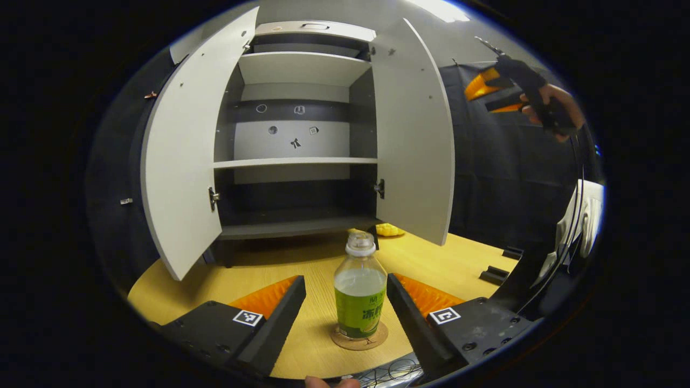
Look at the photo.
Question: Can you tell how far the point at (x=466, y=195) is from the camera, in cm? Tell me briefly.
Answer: The distance between the lens and the point at (x=466, y=195) is 101.1 cm.

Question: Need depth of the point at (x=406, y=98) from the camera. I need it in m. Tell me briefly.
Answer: In camera coordinates, the point at (x=406, y=98) has a depth of 0.344 m.

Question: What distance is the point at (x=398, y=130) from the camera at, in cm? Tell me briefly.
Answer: Relative to the camera, the point at (x=398, y=130) sits at a depth of 39.5 cm.

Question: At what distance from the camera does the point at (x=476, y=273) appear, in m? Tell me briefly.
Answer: From the viewpoint of this photo, the point at (x=476, y=273) is 0.334 m away.

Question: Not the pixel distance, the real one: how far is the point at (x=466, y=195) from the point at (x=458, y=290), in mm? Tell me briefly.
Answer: The distance of the point at (x=466, y=195) from the point at (x=458, y=290) is about 969 mm.

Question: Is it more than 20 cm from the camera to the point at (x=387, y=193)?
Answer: Yep

